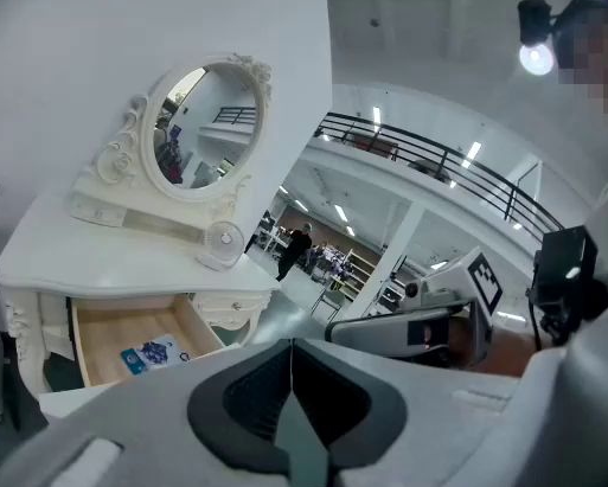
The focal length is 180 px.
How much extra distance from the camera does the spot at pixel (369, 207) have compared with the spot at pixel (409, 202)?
about 1.39 m
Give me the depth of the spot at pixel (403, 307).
about 0.19 m
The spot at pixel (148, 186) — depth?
about 0.53 m
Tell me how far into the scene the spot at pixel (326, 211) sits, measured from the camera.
about 5.12 m
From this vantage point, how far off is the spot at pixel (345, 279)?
about 4.88 m
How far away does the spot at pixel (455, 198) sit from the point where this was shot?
about 2.16 m
